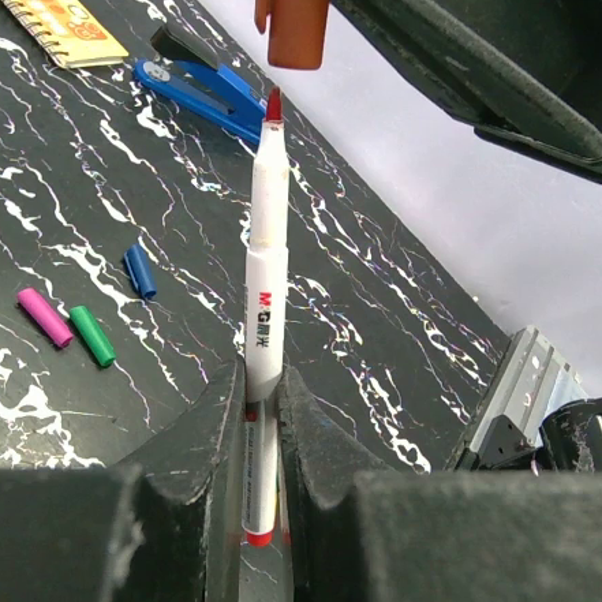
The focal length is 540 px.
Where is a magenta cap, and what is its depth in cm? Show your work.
Pixel: (29, 298)
Edges: (23, 291), (68, 342)
Size in pixels = √((68 - 23)² + (342 - 291)²) = 68 px
Actual size ≈ 4.3 cm
Depth = focal length × actual size / size in pixels = 540 × 4.3 / 68 = 34.1 cm
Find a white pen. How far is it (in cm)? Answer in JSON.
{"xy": [269, 202], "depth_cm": 12.0}
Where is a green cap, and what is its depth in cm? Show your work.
Pixel: (83, 321)
Edges: (76, 307), (111, 363)
Size in pixels = √((111 - 76)² + (363 - 307)²) = 66 px
Actual size ≈ 4.3 cm
Depth = focal length × actual size / size in pixels = 540 × 4.3 / 66 = 35.2 cm
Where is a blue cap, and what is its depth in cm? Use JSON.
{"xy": [135, 257], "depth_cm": 39.4}
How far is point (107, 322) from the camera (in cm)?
36.3
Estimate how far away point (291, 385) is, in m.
0.128
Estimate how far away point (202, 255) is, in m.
0.446
